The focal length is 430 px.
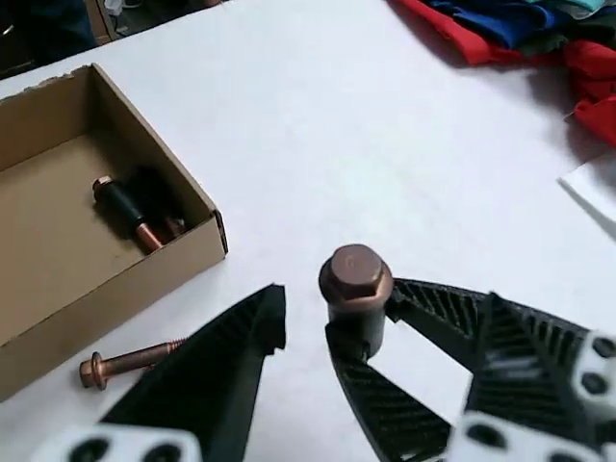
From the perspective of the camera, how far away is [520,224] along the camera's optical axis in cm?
31.6

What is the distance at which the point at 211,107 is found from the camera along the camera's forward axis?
14.10 inches

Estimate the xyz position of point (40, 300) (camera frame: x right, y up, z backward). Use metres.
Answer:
(-0.163, -0.043, -0.265)

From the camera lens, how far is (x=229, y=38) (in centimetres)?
40.2

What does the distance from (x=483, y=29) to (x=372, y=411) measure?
0.371m

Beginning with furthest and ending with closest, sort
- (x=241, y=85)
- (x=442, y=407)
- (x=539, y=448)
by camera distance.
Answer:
(x=241, y=85) → (x=442, y=407) → (x=539, y=448)

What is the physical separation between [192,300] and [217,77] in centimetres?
20.4

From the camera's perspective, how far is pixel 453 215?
0.317 m

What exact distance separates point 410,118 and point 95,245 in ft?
0.849

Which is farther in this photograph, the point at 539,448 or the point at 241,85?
the point at 241,85

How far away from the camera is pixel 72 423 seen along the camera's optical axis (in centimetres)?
23.4

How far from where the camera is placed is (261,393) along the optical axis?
248mm

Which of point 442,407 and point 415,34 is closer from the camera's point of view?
point 442,407

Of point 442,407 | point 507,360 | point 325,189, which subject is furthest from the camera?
point 325,189

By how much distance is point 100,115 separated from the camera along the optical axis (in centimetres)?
32.9

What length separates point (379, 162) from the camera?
1.110 feet

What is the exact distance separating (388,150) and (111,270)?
0.219 meters

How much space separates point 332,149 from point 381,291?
0.229 m

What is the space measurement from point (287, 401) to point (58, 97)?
25.1cm

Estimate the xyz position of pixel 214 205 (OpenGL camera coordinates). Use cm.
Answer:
(-5.4, 1.4, -25.0)

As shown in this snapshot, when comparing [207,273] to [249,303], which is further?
[207,273]

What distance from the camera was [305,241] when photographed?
0.300m

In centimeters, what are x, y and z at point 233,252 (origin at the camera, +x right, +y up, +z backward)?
(-5.1, -1.5, -29.2)
